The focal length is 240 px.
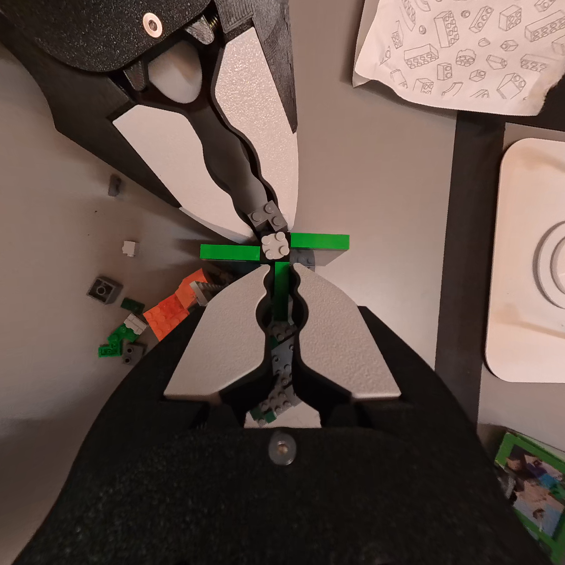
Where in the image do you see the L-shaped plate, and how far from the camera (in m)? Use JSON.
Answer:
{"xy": [267, 215], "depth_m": 0.128}

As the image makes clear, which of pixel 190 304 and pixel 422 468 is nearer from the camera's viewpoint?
pixel 422 468

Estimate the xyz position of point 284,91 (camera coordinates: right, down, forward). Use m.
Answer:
(0.001, -0.085, 0.106)

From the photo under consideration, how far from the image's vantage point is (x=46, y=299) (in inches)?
7.40

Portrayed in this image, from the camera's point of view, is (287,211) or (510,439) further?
(510,439)

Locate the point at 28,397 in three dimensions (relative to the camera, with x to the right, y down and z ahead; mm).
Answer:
(-202, 91, 189)

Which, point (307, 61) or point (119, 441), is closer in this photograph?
point (119, 441)

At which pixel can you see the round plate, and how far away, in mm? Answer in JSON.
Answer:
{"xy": [275, 247], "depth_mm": 126}

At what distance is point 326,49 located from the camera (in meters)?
0.202

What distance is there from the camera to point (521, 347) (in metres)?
0.224

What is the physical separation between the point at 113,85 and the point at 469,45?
280 millimetres

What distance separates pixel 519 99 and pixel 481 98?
0.091 feet

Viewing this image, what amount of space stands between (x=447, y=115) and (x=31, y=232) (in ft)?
1.195

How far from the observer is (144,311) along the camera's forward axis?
0.641ft

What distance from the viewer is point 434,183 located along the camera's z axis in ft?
0.706

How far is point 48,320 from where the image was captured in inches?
7.43

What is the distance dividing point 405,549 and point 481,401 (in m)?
0.264

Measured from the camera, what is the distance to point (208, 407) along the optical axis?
0.062m

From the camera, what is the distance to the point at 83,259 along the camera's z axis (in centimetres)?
19.0
